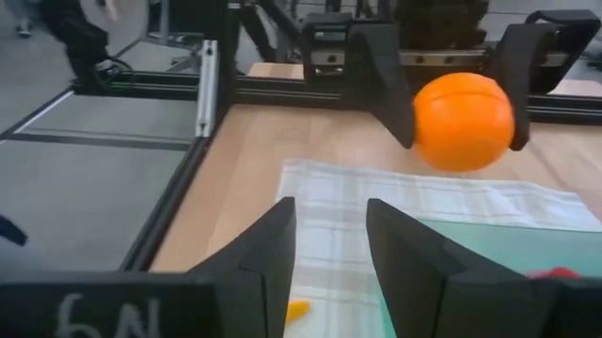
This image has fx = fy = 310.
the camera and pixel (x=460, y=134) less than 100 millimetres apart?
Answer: Nope.
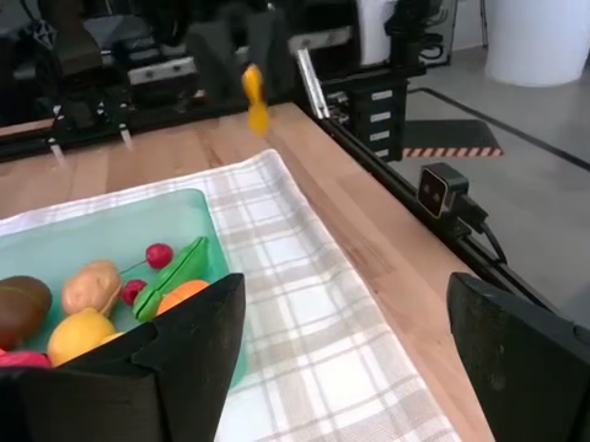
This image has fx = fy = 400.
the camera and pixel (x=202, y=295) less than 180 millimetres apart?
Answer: Yep.
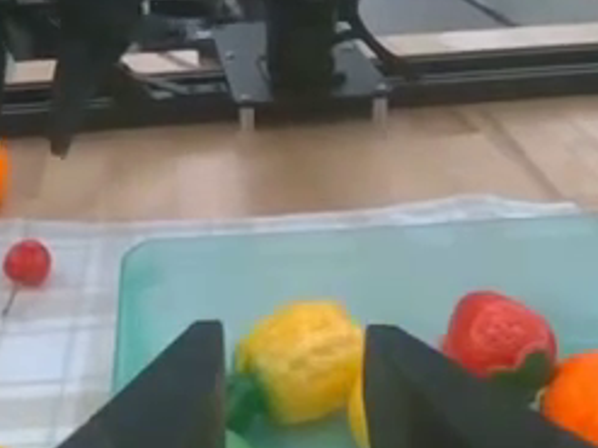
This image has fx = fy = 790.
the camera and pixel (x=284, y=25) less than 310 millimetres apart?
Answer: Nope.
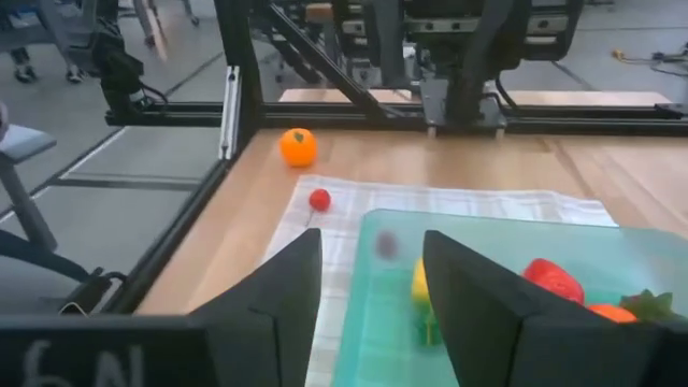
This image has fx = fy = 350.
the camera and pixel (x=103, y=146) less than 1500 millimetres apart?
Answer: Nope.
